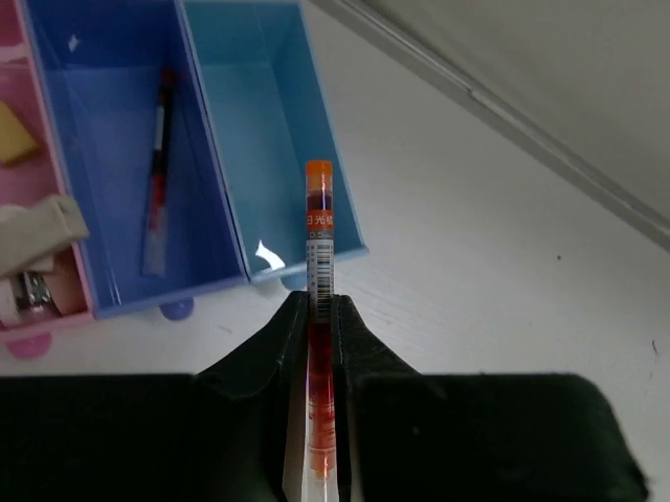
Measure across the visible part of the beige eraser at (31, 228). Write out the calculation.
Actual span ≈ 2.1 cm
Edge pixels: (23, 212), (46, 255)
Span in pixels = √((46 - 23)² + (255 - 212)²) = 49 px
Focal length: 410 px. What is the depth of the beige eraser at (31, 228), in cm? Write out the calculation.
Depth = focal length × actual span / span in pixels = 410 × 2.1 / 49 = 17.6 cm
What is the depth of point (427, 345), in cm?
34.1
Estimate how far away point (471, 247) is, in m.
0.37
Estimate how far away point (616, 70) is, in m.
0.35
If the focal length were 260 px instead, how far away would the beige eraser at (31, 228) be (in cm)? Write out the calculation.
Depth = focal length × actual span / span in pixels = 260 × 2.1 / 49 = 11.1 cm
